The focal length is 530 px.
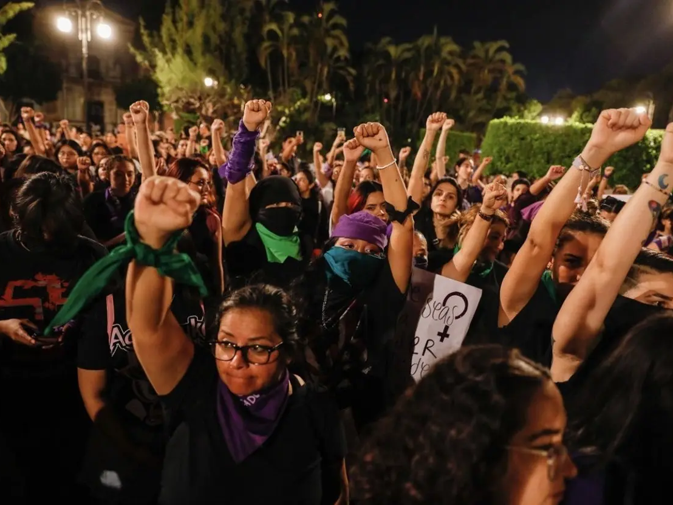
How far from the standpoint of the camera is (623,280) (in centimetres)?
208

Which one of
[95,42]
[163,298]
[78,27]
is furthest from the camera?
[95,42]

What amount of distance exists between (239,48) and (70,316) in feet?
98.1

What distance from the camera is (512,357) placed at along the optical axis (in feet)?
4.97

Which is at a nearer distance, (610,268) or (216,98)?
(610,268)

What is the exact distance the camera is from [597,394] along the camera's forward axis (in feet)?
5.77

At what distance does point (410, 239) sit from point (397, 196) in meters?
0.25

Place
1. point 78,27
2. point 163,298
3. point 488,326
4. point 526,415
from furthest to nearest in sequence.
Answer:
1. point 78,27
2. point 488,326
3. point 163,298
4. point 526,415

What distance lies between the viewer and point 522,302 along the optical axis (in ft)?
7.83

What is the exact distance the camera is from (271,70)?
32.3 metres

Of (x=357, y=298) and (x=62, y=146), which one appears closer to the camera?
(x=357, y=298)

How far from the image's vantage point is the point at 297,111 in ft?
99.5

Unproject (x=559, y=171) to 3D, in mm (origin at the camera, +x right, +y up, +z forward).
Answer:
(2100, 762, 4959)

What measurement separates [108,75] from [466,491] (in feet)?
231

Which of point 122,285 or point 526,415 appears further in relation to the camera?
point 122,285

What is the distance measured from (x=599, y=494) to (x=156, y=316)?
1.51 m

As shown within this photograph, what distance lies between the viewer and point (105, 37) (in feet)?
45.9

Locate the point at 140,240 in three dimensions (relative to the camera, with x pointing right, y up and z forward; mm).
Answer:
(-576, 34, 1578)

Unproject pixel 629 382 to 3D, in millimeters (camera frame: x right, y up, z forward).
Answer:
(942, -418, 1685)

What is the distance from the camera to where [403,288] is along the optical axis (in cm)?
288

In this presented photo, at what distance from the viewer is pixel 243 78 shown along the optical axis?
29.4 meters

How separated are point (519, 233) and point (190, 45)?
2735cm

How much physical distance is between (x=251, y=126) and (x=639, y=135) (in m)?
2.22
